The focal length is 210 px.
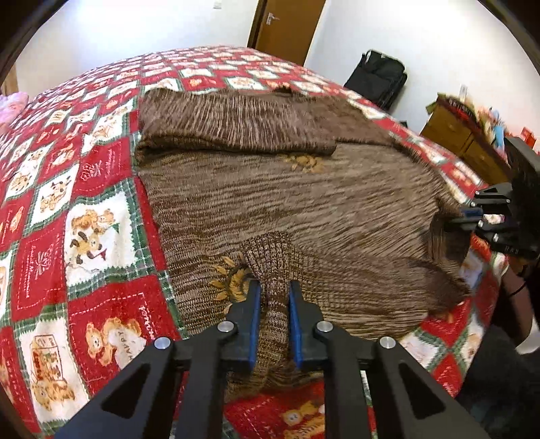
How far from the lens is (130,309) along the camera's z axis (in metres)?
0.100

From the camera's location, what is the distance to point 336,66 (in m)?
1.552

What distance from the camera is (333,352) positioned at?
0.199 feet

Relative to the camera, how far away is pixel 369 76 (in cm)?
127.1

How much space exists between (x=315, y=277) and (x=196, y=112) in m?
0.230

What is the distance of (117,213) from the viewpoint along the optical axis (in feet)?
0.440

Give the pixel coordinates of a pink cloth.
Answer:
(13,104)

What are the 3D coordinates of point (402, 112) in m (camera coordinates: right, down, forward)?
(1.059, -0.930, 1.200)

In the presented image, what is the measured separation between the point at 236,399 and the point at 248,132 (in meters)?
0.243

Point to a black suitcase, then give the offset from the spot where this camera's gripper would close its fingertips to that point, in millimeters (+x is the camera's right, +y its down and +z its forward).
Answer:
[377, 78], offset (906, -1303, 1079)

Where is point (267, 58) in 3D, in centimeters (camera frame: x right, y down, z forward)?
(-1.0, -70.5, 64.1)

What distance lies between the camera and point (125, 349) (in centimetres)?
8.5

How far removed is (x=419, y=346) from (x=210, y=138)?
27.0cm

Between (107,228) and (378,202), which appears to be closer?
(107,228)

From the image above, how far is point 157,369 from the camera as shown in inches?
1.94

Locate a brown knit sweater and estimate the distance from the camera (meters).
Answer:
[287,202], 0.173 meters

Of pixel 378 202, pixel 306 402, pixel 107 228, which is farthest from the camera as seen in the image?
pixel 378 202

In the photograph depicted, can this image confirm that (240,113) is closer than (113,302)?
No

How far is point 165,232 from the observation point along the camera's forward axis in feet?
0.433

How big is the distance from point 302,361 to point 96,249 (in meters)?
0.154

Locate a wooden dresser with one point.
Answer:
(462, 134)

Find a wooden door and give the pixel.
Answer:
(287,24)
